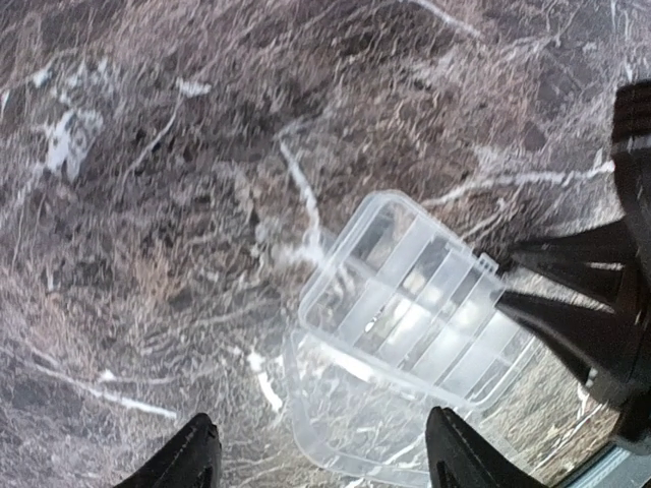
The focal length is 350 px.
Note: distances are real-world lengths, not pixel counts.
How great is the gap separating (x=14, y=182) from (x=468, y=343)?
24.1cm

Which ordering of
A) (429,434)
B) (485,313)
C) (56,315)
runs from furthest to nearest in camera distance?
(485,313) → (56,315) → (429,434)

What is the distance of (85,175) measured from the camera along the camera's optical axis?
12.2 cm

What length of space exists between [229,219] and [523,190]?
141mm

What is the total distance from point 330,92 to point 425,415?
18.0cm

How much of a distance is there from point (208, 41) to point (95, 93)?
0.051 metres

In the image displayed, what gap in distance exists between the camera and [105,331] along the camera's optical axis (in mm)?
141

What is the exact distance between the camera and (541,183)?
0.508ft

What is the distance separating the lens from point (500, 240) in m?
0.159

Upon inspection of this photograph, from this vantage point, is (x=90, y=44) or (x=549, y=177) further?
(x=549, y=177)

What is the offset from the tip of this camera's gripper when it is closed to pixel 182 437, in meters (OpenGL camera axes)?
(-0.036, 0.006, 0.019)

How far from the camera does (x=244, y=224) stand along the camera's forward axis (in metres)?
0.138

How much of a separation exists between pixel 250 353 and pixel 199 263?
4.8cm

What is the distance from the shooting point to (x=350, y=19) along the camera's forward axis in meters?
0.122

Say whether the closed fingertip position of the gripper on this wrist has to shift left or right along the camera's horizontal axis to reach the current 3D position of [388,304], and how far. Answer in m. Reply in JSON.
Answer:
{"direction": "right", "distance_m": 0.030}

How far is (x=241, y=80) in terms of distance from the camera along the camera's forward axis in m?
0.123

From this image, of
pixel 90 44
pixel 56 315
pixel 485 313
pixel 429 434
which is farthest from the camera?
pixel 485 313

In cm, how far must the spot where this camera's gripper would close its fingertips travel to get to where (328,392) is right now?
7.8

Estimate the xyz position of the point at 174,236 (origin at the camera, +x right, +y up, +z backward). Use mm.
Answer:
(-58, 4, -135)

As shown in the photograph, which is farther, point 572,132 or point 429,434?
point 572,132

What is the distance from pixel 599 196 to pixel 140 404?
0.288m

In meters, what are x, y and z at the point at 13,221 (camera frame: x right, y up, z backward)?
(-0.141, 0.011, -0.120)

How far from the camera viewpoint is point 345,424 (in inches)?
6.91

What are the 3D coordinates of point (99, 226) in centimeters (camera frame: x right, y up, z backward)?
(-9.2, 0.8, -12.8)

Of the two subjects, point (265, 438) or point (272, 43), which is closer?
point (272, 43)

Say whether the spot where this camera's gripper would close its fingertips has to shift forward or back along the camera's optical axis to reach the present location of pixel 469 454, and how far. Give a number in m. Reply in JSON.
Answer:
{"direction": "back", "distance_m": 0.028}

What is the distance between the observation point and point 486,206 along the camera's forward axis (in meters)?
0.153
